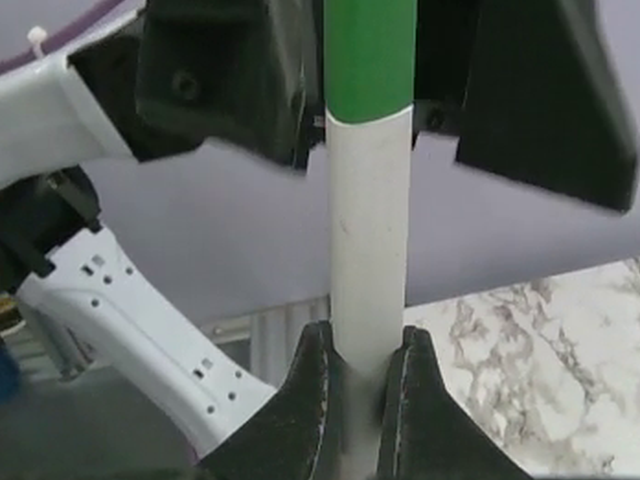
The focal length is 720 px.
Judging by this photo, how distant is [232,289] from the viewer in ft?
2.803

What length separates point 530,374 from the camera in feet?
2.324

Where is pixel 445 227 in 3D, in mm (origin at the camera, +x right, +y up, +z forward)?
(143, 15, 809)

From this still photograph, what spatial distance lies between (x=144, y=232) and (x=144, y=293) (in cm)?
28.5

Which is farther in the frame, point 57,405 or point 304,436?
point 57,405

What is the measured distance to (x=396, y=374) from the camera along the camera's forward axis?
0.111 meters

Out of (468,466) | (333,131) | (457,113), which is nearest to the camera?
(468,466)

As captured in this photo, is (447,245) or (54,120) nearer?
(54,120)

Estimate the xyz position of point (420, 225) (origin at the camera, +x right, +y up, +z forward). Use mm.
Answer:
(113, 16, 806)

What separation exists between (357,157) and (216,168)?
0.659m

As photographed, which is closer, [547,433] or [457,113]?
[457,113]

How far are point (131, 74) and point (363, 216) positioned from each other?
223 millimetres

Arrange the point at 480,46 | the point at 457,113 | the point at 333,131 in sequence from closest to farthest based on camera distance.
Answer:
the point at 333,131 < the point at 480,46 < the point at 457,113

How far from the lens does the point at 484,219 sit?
0.804 meters

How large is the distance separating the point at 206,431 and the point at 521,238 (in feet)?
1.488

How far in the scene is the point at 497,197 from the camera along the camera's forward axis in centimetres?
78.6

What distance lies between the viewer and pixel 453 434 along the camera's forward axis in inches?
3.43

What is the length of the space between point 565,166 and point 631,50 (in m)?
0.637

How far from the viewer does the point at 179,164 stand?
74.9 cm

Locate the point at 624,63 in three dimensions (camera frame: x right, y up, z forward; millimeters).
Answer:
(304, 178, 695)

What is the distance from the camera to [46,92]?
35.6cm

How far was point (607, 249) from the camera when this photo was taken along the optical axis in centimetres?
83.9

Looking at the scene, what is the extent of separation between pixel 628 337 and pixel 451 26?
61.5cm
